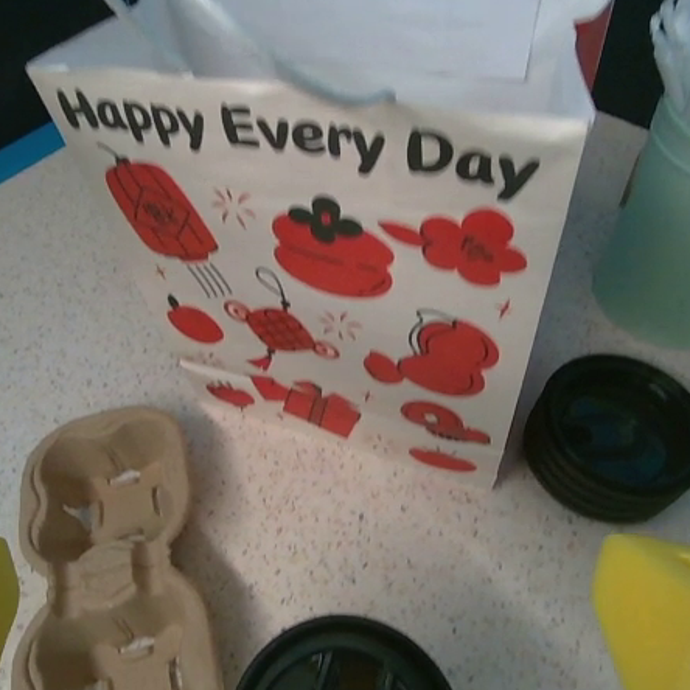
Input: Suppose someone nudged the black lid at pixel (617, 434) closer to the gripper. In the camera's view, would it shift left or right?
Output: left
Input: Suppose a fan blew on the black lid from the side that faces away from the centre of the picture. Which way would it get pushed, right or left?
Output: left
